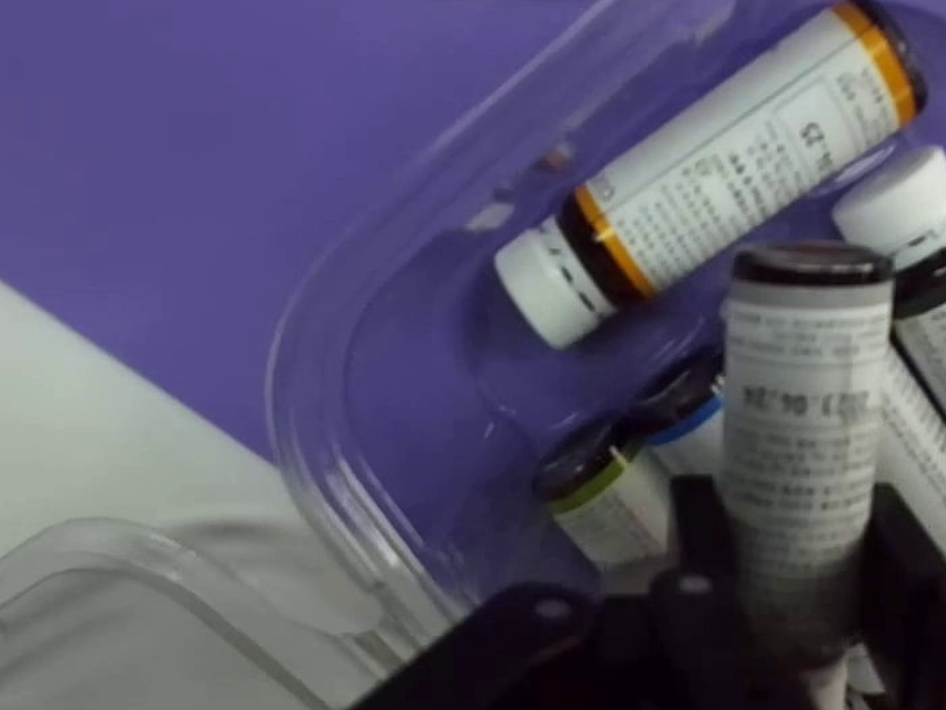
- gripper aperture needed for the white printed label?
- 0.022 m
